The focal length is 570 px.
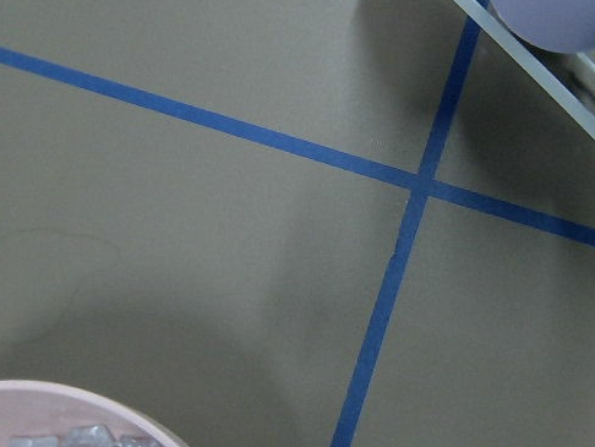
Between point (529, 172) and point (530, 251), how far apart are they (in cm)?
4.8

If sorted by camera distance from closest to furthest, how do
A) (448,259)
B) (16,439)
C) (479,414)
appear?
(16,439), (479,414), (448,259)

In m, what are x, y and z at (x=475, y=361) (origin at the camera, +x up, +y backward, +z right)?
(-0.076, -0.305, 0.098)

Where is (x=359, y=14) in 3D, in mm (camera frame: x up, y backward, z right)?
(132, -359, 39)

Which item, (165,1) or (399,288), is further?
(165,1)

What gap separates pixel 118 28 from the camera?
369 mm

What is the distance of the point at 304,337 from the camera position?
1.034 ft

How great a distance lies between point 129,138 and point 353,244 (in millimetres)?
151

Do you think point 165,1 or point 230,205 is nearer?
point 230,205

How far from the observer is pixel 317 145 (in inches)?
13.43

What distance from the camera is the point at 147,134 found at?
351 millimetres

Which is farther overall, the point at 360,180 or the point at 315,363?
the point at 360,180

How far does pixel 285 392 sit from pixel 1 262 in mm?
183

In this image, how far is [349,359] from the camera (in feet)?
1.019

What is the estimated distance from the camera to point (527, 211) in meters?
0.322

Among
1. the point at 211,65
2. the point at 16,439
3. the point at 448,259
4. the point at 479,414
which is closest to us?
the point at 16,439

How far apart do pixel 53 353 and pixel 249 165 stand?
154 mm

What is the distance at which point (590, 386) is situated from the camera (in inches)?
11.71

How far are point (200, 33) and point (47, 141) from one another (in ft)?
0.379

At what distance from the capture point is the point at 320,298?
32.0cm

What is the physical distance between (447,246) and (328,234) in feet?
0.225

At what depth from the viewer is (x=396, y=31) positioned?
0.355 meters

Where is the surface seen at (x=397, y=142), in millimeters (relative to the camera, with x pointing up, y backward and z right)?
(48, -337, 60)
